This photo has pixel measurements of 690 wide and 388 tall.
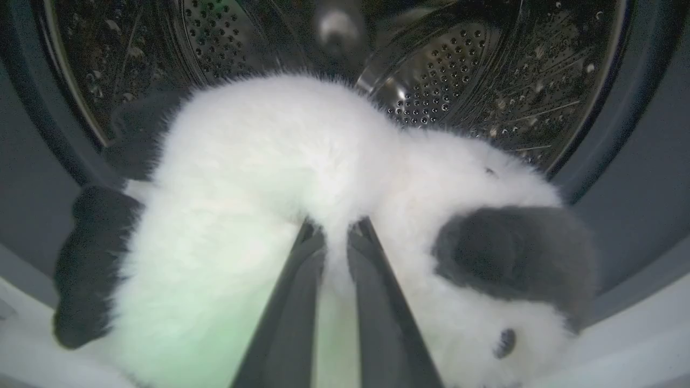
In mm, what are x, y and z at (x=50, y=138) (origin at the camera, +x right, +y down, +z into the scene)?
(-157, -27, 136)

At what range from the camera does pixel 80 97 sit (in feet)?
0.492

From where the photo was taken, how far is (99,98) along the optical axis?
0.164 m

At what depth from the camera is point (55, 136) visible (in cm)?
13.8

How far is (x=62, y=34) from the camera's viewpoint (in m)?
0.130

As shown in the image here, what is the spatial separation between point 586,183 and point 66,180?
0.290m

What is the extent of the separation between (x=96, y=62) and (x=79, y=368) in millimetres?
208

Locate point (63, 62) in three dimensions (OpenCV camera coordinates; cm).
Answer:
(-15.1, -6.8, 13.5)

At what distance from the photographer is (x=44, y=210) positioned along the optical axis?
12.6 centimetres

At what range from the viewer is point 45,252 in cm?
12.0

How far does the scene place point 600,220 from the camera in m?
0.132

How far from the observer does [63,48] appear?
0.436 feet
